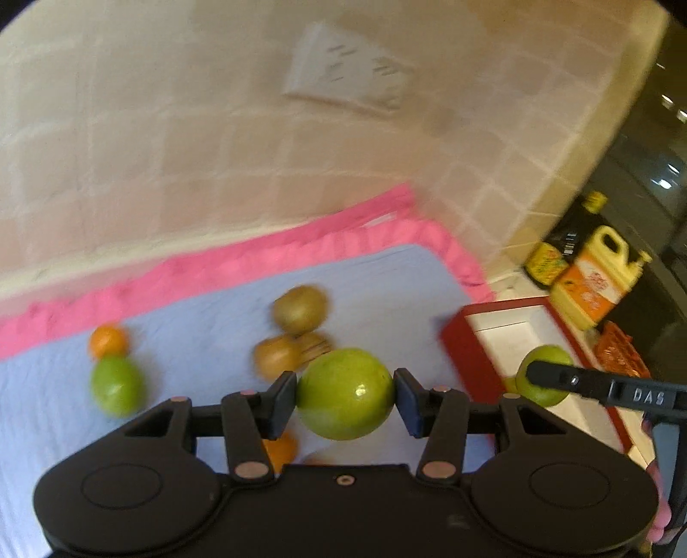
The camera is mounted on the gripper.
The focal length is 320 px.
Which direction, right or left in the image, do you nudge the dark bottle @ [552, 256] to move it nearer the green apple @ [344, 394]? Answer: Left
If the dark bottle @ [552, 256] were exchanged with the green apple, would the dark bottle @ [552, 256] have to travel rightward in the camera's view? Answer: No
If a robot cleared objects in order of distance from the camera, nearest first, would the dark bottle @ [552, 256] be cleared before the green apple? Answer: No
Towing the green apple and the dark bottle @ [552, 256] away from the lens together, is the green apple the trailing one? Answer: Yes
